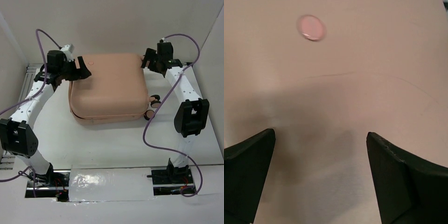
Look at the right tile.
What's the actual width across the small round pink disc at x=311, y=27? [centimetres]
about 2.7 cm
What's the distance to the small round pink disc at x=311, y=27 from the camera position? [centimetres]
about 16.9 cm
